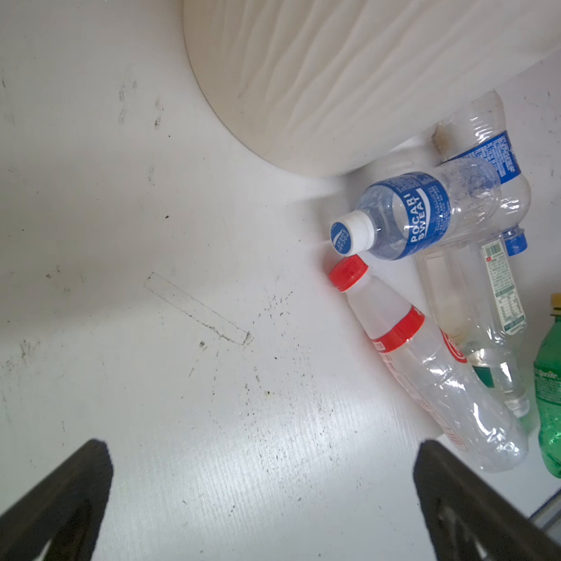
Q1. Sideways distance, fingertips to the blue-capped bottle @ (416, 209)? In cm, please.
A1. 11.4cm right

Q2. As the gripper's camera sees it, which way, up or down, to aim at the blue-capped bottle @ (416, 209)?
A2. Up

Q3. Based on this wrist cam shot, is the red cap @ (350, 269) left of where the TCP is now? Yes or no?
A3. No

Q4. From the tips of the fingers, how far forward along the approach axis is the red cap @ (350, 269)? In cm, please.
A4. 16.5cm

Q5. What forward advance puts the fingertips level with the blue-capped bottle @ (416, 209)? In cm, please.
A5. 17.0cm

